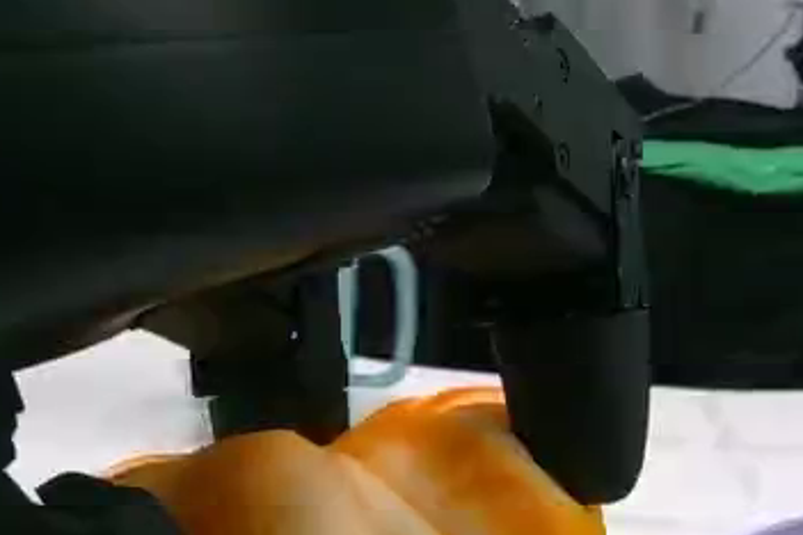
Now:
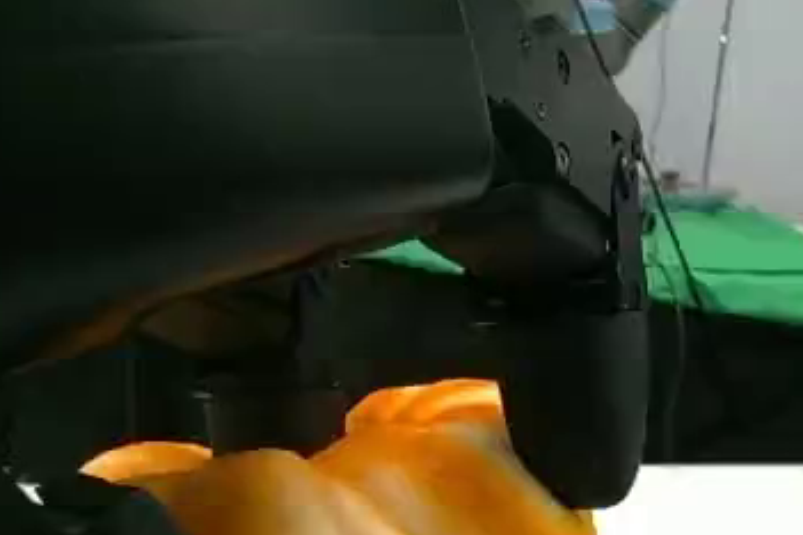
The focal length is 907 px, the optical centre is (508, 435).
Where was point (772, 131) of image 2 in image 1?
out of view
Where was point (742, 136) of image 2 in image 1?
out of view
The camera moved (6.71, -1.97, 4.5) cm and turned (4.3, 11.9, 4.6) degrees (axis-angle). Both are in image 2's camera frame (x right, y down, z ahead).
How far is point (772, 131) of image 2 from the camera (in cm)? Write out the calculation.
Same point in image 1: out of view, so can't triangulate
Estimated depth ≈ 210.5 cm
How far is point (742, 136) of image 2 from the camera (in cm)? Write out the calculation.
Same point in image 1: out of view, so can't triangulate
Estimated depth ≈ 210.5 cm
